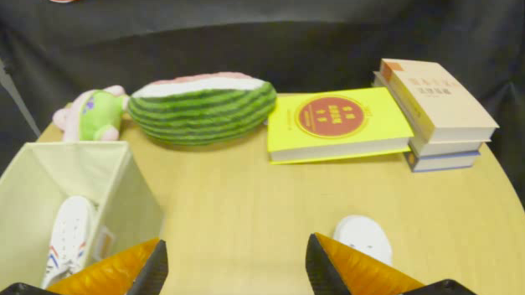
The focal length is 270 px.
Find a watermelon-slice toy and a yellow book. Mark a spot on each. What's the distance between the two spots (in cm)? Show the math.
Watermelon-slice toy: at (201, 109), depth ≈ 45.9 cm
Yellow book: at (337, 126), depth ≈ 47.8 cm
Gap across the image ≈ 25.1 cm
Depth gap = 47.8 - 45.9 = 1.9 cm
Distance = √(gap across the image² + depth gap²) = √(25.1² + 1.9²) = 25.2 cm
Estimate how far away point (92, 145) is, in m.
0.303
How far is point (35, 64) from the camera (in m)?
0.700
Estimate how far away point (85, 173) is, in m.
0.342
